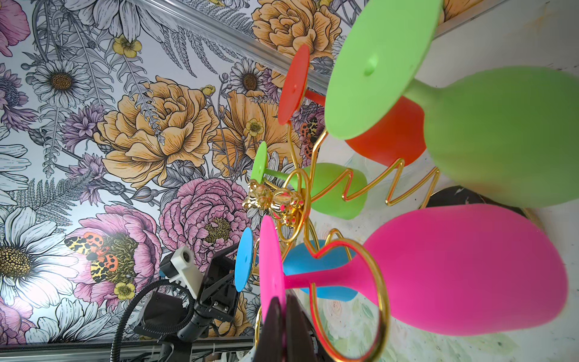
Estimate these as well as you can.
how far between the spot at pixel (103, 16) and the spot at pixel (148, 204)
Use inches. 19.7 inches.
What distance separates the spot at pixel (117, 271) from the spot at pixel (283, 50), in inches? 34.3 inches.
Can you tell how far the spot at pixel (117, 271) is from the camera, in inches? 25.9 inches.
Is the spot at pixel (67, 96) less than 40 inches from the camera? Yep.
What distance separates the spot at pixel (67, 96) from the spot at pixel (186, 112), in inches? 11.5 inches.
